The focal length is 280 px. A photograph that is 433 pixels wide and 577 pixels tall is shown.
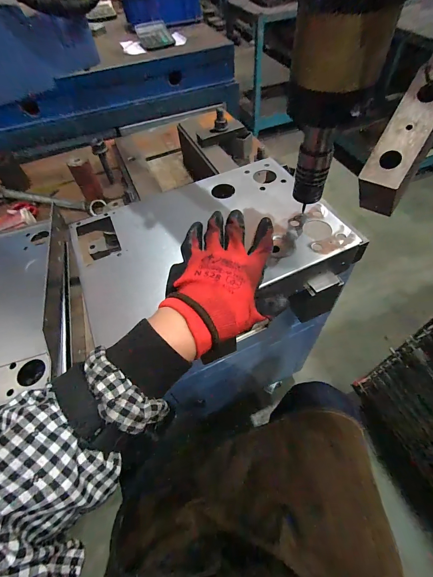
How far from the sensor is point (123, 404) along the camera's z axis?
0.19 metres

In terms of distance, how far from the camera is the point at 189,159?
0.64 meters

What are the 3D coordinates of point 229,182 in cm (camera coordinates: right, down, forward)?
(1.9, -15.1, 39.0)

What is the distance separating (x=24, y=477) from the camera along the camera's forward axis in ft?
0.57

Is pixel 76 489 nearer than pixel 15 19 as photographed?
Yes

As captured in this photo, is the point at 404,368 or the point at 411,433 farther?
the point at 411,433

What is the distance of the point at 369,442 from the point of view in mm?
1005

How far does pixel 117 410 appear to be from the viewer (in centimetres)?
19.0

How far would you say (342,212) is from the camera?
1314 millimetres

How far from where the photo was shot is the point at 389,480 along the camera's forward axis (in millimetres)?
921

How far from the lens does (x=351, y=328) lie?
1212mm

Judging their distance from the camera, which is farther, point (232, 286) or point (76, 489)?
point (232, 286)

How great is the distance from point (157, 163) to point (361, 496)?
0.73m

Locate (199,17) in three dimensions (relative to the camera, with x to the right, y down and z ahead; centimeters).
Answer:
(-6.8, -109.2, 110.1)

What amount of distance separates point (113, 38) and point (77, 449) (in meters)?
1.41

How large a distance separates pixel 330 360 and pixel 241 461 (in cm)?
78.9

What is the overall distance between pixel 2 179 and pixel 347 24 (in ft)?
2.35

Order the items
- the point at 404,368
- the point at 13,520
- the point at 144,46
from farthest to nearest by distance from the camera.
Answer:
1. the point at 144,46
2. the point at 404,368
3. the point at 13,520

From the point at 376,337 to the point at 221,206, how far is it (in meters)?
1.12

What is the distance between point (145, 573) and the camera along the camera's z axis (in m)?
0.39

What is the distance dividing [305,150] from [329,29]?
0.326 ft

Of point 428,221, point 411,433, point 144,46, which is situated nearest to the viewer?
point 411,433

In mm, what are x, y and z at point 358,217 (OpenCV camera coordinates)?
(686, -346, 1324)
